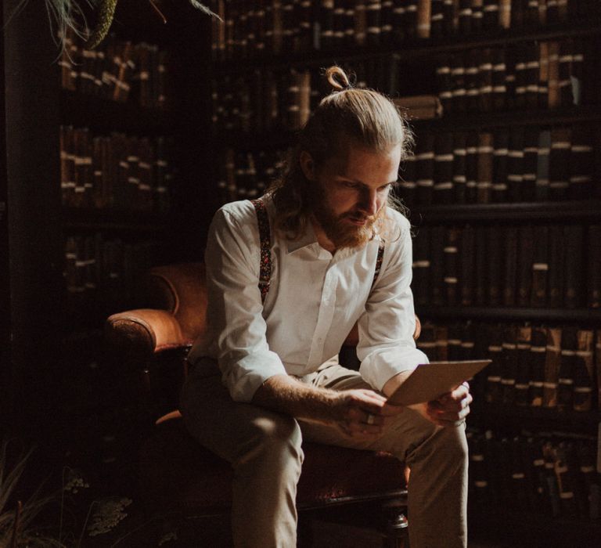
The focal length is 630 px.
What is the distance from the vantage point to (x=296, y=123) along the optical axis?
238 centimetres

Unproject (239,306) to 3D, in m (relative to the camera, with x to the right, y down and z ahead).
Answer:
(-0.12, 0.06, 1.25)

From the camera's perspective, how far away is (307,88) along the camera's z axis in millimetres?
2381

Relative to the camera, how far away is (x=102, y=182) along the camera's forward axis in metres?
2.30

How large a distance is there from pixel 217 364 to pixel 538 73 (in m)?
1.51

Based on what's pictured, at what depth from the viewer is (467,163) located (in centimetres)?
219

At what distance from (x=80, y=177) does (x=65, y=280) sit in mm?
375

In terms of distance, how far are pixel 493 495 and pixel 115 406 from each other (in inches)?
55.2

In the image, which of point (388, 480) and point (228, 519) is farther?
point (228, 519)

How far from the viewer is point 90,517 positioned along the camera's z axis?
201cm

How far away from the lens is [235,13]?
2490mm

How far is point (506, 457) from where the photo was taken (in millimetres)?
2129

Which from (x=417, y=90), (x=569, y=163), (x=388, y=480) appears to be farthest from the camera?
(x=417, y=90)

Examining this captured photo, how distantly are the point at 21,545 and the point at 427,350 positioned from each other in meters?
1.39

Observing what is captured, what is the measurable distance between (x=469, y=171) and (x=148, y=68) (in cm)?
131

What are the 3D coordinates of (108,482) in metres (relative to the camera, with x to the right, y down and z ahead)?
(-0.70, 0.76, 2.27)

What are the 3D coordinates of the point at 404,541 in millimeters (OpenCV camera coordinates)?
(215, 549, 1285)

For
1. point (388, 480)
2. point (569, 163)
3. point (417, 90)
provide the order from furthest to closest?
point (417, 90)
point (569, 163)
point (388, 480)

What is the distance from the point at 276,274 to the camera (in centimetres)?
136

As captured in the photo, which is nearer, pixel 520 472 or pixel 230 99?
pixel 520 472

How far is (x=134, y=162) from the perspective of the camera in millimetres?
2428

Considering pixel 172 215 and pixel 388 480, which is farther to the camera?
pixel 172 215

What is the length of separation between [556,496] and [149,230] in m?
1.84
